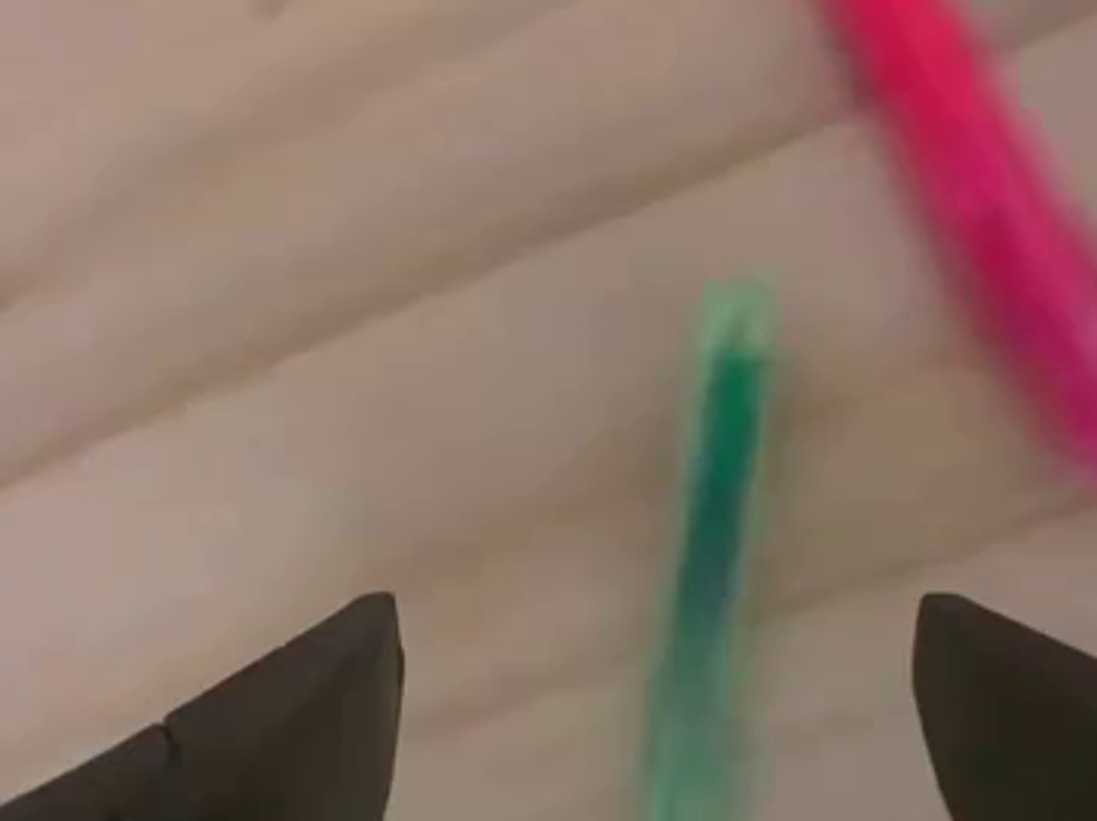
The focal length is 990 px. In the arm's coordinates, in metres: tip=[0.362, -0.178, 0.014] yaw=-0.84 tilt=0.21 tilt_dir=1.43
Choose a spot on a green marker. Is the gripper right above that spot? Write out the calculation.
Green marker: pixel (709, 601)
Spot straight below the gripper: (672, 580)
Gap right in the picture ≈ 0.004 m
Gap up in the picture ≈ -0.003 m
Picture right, in the arm's axes = (cos(yaw), sin(yaw)) = (cos(-0.84), sin(-0.84)) = (0.667, -0.745)
Picture up, in the arm's axes = (-sin(yaw), cos(yaw)) = (0.745, 0.667)
Move = gap right * picture right + gap up * picture up = 0.004 * (0.667, -0.745) + (-0.003) * (0.745, 0.667) = (0.000, -0.005) m
Goal = tip + move = (0.362, -0.178) + (0.000, -0.005) = (0.362, -0.183) m
Length of the move = sqrt(0.000^2 + (-0.005)^2) = 0.005 m
Lined up (within 0.02 m)? 0.005 < 0.02, so yes
